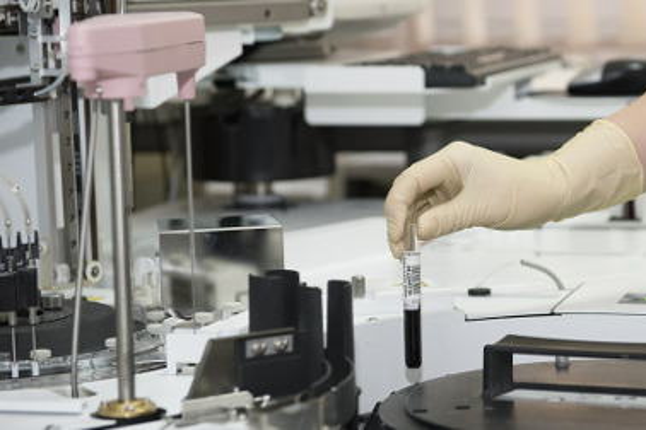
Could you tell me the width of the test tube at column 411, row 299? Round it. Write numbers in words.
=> One centimetre.
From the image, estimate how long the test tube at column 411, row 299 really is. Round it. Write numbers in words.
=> Ten centimetres.
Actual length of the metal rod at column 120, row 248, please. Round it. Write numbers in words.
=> Seventeen centimetres.
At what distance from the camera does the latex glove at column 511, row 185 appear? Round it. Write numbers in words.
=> One hundred sixty-four centimetres.
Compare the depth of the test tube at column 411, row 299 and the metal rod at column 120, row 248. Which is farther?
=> The test tube.
